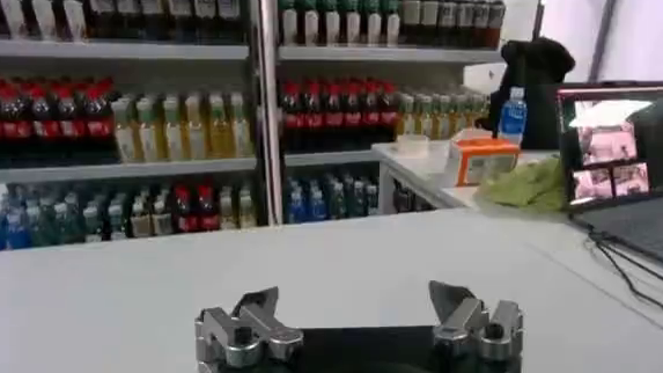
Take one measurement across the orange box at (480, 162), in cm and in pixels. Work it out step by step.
Physical size: about 15.8 cm
Edge pixels: (447, 162), (516, 162)
Apparent size = 516 - 447 = 69 px
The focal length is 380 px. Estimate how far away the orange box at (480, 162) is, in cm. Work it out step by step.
Depth = focal length * physical size / apparent size = 380 * 15.8 / 69 = 87.0 cm
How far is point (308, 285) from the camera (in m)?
0.487
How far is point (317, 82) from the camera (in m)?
1.446
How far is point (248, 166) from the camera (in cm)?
132.7
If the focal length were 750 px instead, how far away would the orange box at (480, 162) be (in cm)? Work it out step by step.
Depth = focal length * physical size / apparent size = 750 * 15.8 / 69 = 171.7 cm
